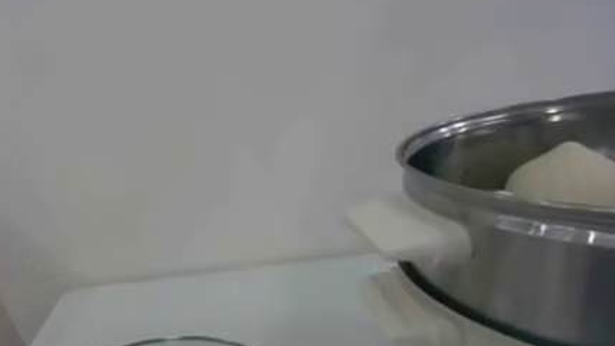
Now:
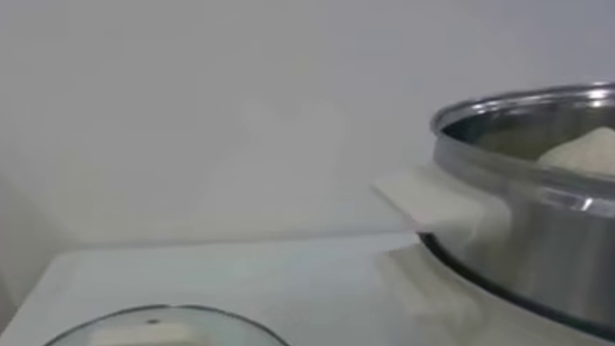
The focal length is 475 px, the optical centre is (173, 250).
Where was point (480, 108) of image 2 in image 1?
[446, 131]
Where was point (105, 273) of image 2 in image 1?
[110, 309]
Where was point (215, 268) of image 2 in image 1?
[216, 298]
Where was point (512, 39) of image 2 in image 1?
[485, 57]
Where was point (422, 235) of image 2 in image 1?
[398, 261]
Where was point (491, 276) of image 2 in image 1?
[463, 298]
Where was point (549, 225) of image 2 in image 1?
[505, 249]
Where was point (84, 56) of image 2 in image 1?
[76, 104]
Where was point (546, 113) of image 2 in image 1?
[515, 131]
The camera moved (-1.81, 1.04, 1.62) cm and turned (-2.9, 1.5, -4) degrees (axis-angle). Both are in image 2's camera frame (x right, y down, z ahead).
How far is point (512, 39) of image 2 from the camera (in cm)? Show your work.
In image 1: (485, 57)
Lens distortion: small
Without the rotation = (485, 57) rotated by (2.9, -1.5, 4) degrees = (487, 54)
Disparity in x = 487 - 512 = -25 px
Pixels from centre = 487 - 173 = 314 px
Depth = (focal length * move right - pixels from centre * move ahead) / disparity = (475 * (-1.81) - 314 * 1.62) / (-25) = (-859.75 - 508.68) / (-25) = -1368.43 / (-25) = 54.7 cm
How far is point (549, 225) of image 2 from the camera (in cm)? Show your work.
In image 1: (505, 249)
Lens distortion: small
Without the rotation = (505, 249) rotated by (2.9, -1.5, 4) degrees = (487, 248)
Disparity in x = 487 - 549 = -62 px
Pixels from centre = 487 - 173 = 314 px
Depth = (focal length * move right - pixels from centre * move ahead) / disparity = (475 * (-1.81) - 314 * 1.62) / (-62) = (-859.75 - 508.68) / (-62) = -1368.43 / (-62) = 22.1 cm
